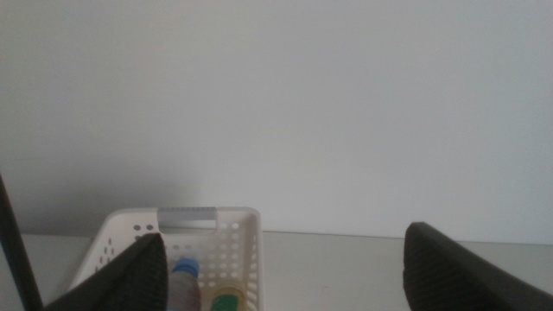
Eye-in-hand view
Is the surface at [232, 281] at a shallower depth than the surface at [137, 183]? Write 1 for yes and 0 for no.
1
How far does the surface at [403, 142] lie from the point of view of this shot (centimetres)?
58.5 cm
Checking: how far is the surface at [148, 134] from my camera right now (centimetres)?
58.3 cm
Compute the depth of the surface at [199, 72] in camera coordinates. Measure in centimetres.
53.4 cm
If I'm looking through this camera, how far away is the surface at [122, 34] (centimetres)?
51.4 cm
